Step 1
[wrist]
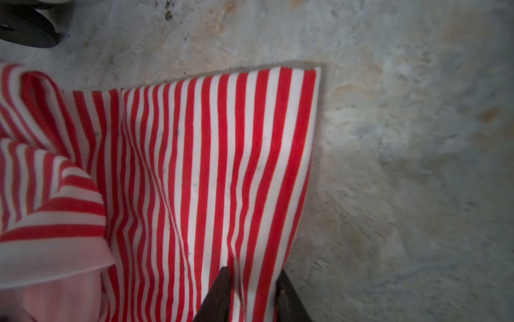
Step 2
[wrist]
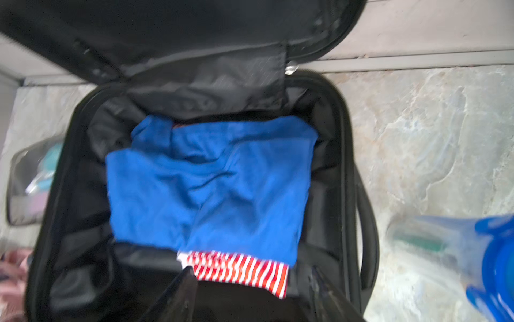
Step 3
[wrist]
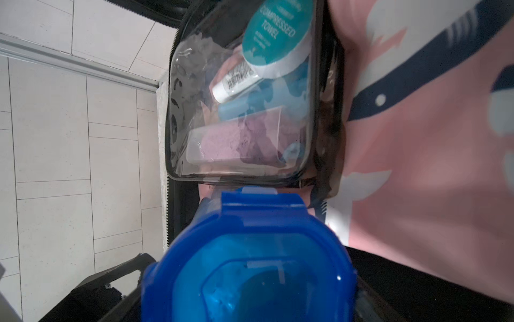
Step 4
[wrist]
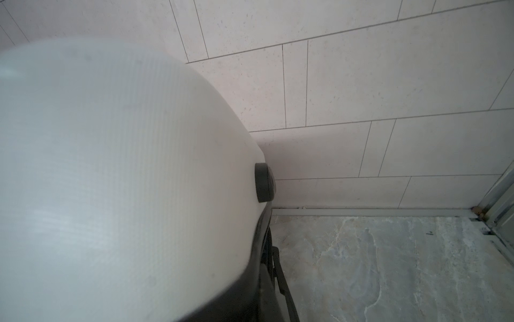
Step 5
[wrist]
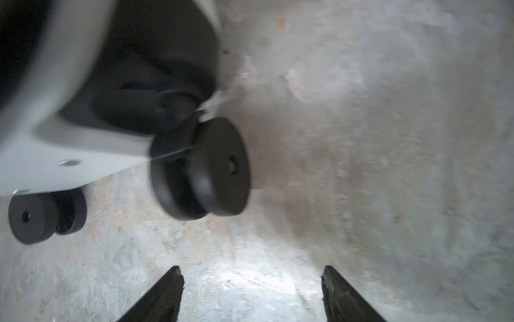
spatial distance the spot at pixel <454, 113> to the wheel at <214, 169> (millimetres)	129
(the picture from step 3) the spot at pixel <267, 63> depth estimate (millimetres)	141
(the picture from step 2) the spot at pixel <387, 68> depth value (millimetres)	291
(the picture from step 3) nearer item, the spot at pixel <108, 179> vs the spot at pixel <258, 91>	spot at pixel <258, 91>
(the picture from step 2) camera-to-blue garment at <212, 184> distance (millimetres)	252
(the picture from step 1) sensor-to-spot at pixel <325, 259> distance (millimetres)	87
